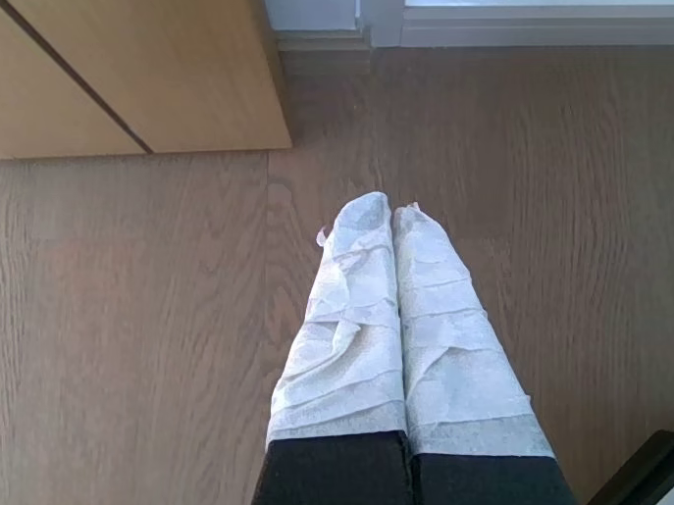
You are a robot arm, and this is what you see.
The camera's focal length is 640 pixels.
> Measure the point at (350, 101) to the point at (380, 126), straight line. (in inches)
1.8
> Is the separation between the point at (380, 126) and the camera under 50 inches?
Yes
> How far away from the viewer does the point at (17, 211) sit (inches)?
27.7
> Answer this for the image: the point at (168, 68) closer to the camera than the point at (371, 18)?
Yes
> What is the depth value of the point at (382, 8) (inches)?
26.0
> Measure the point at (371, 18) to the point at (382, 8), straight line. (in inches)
0.7
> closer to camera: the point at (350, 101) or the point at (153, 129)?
point at (153, 129)
